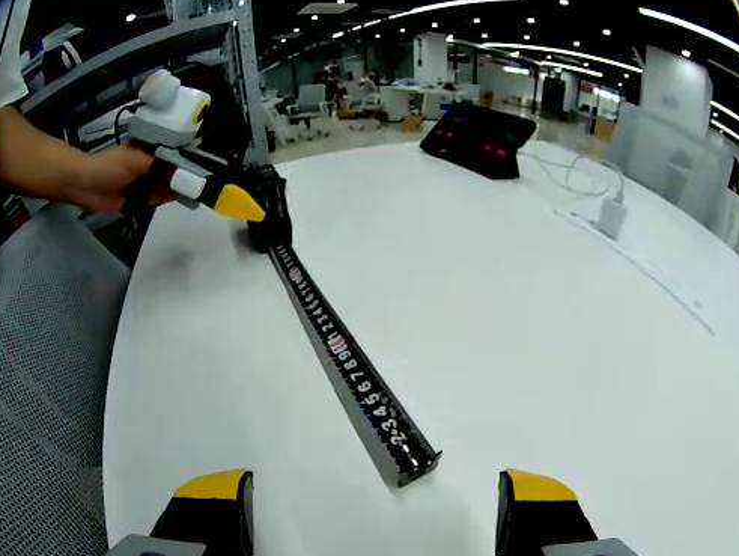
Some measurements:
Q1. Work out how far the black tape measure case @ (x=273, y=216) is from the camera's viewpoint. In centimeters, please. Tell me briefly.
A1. Somewhere near 31.5 centimetres.

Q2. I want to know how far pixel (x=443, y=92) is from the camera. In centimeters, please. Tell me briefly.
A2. Its depth is about 353.1 centimetres.

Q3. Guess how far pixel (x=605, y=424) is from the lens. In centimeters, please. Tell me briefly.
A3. Roughly 14.9 centimetres.

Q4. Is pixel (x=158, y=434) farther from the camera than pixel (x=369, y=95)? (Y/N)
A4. N

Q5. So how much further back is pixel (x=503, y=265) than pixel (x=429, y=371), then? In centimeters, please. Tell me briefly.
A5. Roughly 9.4 centimetres farther from the camera.

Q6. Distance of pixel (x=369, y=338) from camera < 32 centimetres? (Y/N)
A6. Y

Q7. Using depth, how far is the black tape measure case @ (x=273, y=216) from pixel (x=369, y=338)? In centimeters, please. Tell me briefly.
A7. Straight line: 17.4 centimetres.

